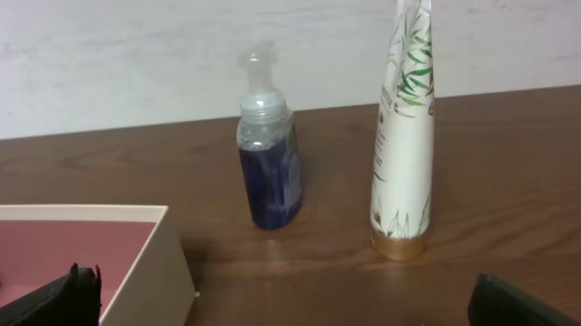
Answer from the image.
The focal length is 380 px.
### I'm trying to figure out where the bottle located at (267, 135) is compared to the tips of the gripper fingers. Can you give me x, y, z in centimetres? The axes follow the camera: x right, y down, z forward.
-1.3, -5.9, 23.1

